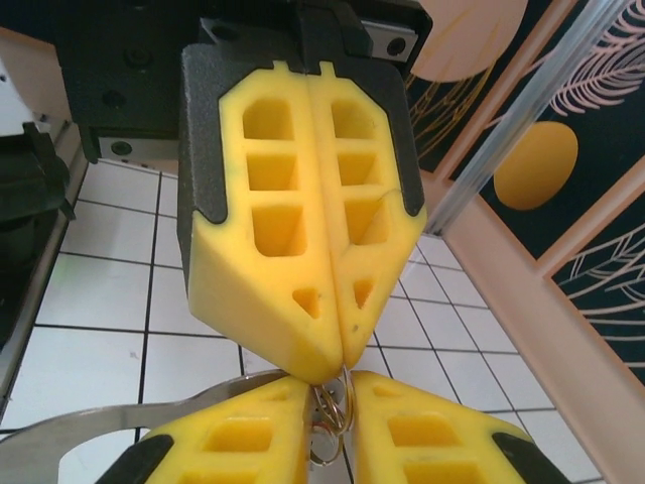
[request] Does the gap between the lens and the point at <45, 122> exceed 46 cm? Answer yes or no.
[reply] yes
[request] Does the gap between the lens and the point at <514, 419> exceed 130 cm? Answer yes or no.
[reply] no
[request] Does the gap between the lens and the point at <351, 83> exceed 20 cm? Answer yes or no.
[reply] no
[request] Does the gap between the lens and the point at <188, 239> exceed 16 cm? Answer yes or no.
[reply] no
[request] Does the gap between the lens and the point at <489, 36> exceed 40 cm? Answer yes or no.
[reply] yes
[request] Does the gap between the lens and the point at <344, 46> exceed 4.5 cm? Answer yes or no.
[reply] yes
